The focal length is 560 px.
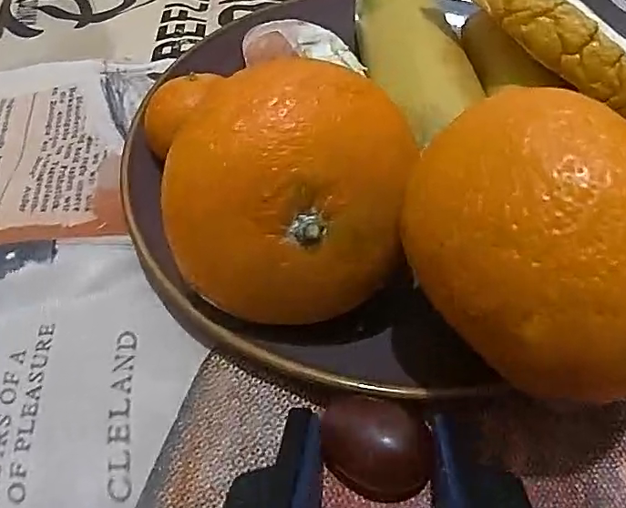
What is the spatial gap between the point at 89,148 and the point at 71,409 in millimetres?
101

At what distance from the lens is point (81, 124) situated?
20.0 centimetres

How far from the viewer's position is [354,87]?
12.0 centimetres

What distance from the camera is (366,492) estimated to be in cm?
11.5

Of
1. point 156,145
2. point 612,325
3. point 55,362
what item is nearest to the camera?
point 612,325

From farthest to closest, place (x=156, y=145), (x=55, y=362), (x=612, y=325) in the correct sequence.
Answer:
1. (x=156, y=145)
2. (x=55, y=362)
3. (x=612, y=325)

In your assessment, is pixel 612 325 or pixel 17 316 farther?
pixel 17 316

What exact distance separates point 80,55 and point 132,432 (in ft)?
0.583

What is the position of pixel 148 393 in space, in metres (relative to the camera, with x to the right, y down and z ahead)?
(-0.042, 0.034, 0.134)

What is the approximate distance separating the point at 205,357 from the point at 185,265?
0.092 ft

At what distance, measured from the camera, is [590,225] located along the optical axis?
0.078m

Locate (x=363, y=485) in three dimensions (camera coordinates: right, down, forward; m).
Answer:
(0.010, 0.050, 0.114)

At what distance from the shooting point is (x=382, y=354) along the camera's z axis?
0.446ft

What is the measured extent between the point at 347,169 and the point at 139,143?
0.095 metres

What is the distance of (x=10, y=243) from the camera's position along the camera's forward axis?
160mm

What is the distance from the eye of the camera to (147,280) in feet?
0.516

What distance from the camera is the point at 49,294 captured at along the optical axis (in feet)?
0.494

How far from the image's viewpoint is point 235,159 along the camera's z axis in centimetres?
11.1

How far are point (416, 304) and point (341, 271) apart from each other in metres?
0.040

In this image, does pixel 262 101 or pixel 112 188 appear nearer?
pixel 262 101

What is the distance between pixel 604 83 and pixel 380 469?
4.96 inches

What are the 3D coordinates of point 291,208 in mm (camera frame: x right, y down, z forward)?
(-4, -9, 112)

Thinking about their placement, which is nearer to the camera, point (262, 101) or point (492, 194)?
point (492, 194)
